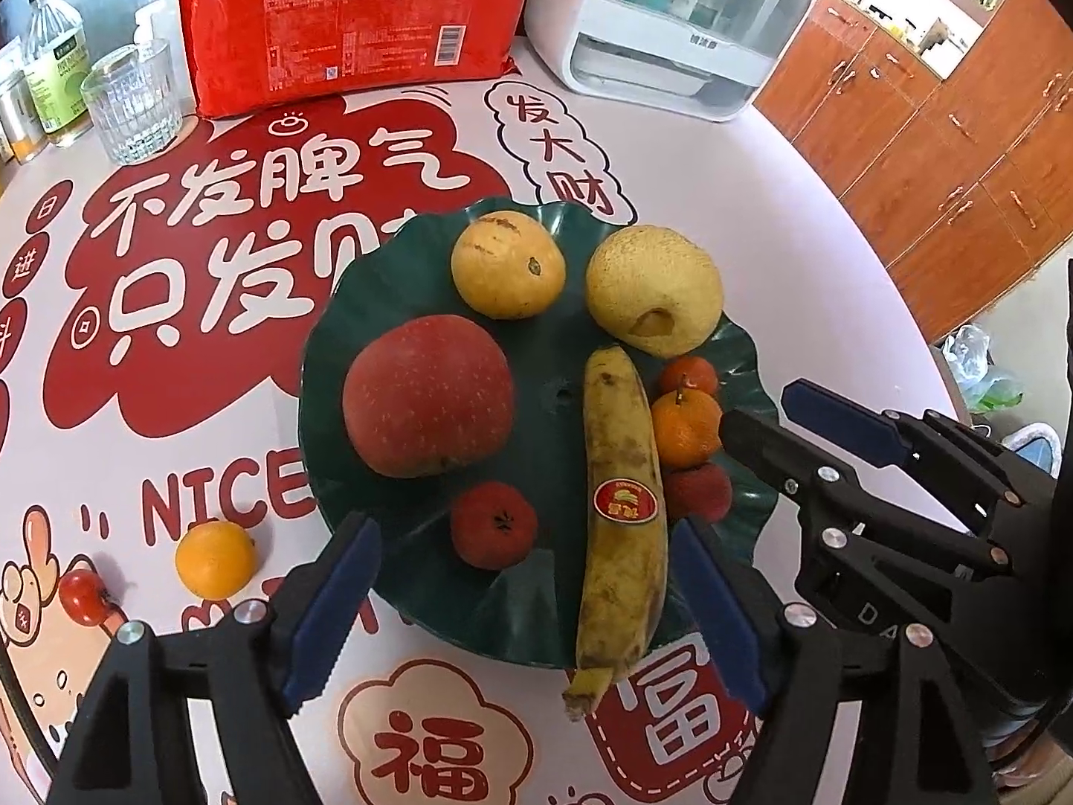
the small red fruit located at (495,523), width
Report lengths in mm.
33mm.

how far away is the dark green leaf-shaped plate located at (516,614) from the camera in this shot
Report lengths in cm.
16.4cm.

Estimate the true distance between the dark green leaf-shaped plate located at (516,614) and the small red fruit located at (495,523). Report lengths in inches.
1.5in.

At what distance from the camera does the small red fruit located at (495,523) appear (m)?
0.166m.

